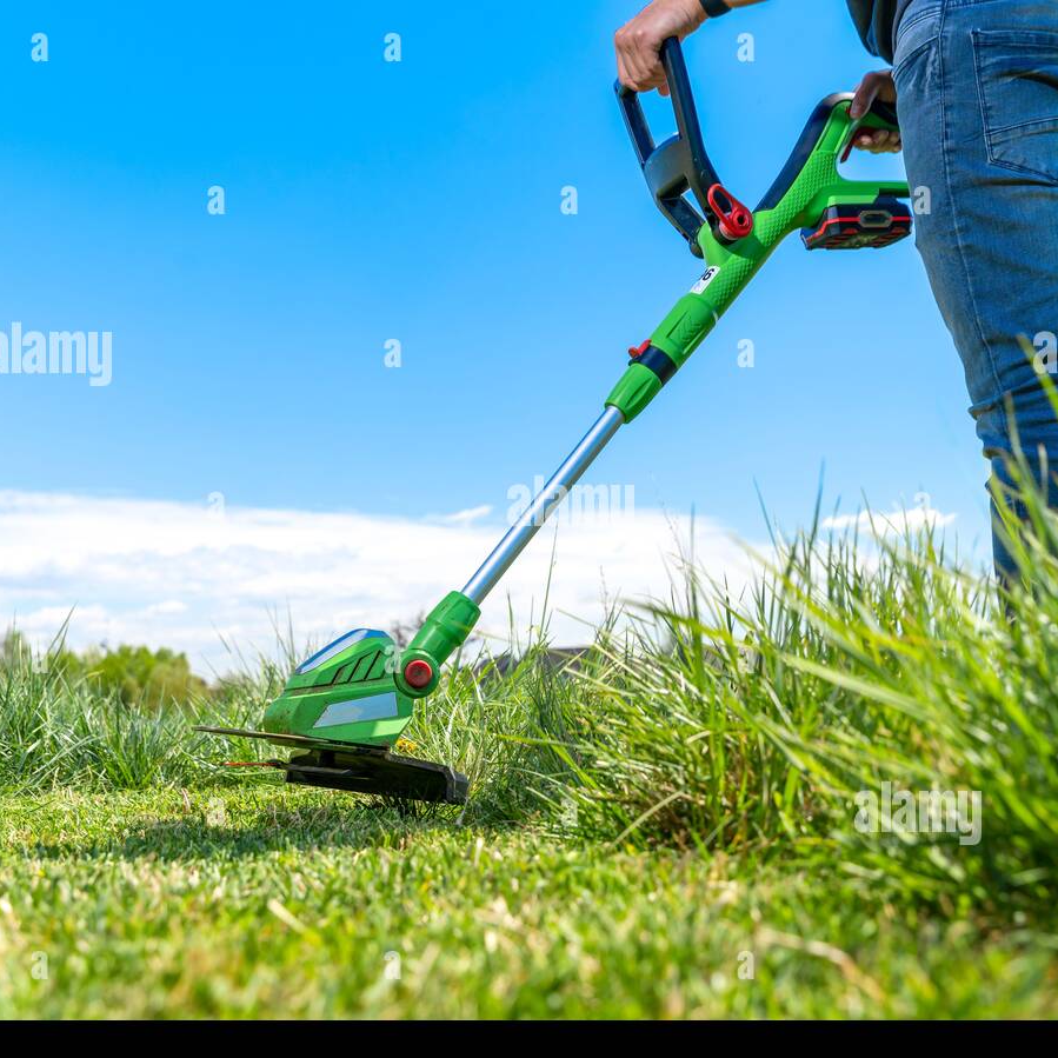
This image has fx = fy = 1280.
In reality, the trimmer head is 24 centimetres wide.
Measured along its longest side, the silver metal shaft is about 28 centimetres.
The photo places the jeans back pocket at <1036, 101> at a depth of 129 centimetres.
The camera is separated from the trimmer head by 144 centimetres.
